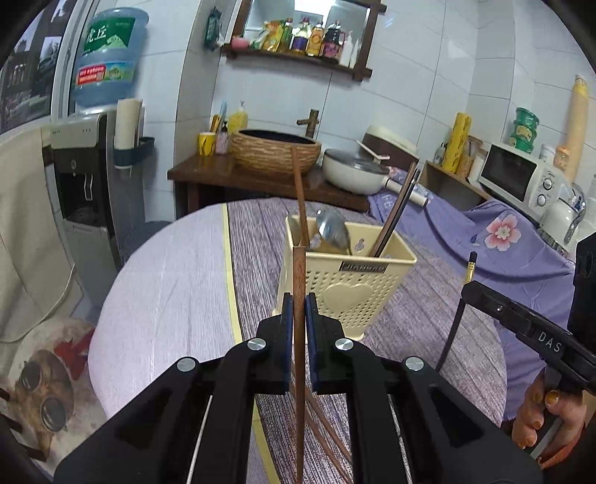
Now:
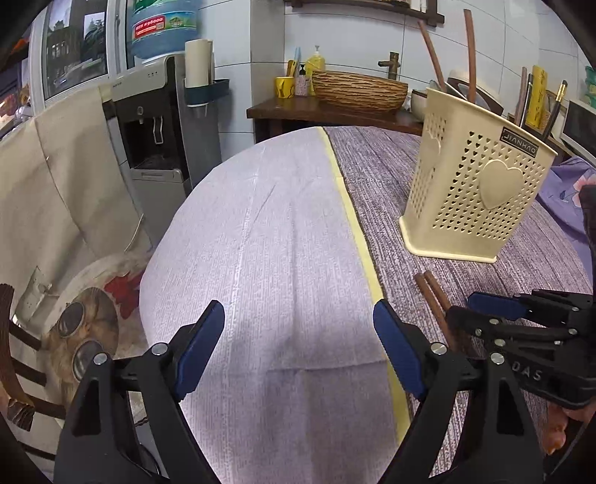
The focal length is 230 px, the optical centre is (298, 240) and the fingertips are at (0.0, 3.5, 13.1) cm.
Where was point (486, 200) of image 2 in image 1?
[333, 308]
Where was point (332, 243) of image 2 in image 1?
[216, 338]
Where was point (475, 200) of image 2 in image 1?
[322, 309]
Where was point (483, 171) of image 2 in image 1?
[324, 293]
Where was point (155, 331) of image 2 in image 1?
[105, 397]
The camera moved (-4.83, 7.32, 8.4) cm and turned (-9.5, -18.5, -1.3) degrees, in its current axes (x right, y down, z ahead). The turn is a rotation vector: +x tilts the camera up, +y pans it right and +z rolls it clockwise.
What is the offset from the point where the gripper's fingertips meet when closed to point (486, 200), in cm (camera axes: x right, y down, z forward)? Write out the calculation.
Same point in image 1: (333, 308)
Lens distortion: too large to triangulate
Depth by eye: about 15.0 cm
Right of the camera: about 16.6 cm
Down from the camera: about -3.5 cm
From the fingertips = (right, down, depth) - fingertips = (16.6, -3.5, 15.0) - (0.0, 3.5, 13.1) = (16.6, -7.0, 1.9) cm
Is that point where the fingertips would close? no
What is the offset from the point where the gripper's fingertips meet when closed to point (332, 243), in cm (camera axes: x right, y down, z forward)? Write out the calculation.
Same point in image 1: (216, 338)
Lens distortion: too large to triangulate
Depth by eye: about 21.7 cm
Right of the camera = (x - centre x) * depth / focal length = (332 - 298) * 21.7 / 230 = 3.2 cm
Down from the camera = (y - centre y) * depth / focal length = (243 - 240) * 21.7 / 230 = 0.3 cm
From the fingertips = (right, down, depth) - fingertips = (3.2, 0.3, 21.7) - (0.0, 3.5, 13.1) = (3.2, -3.2, 8.6) cm
Is that point where the fingertips would close? no
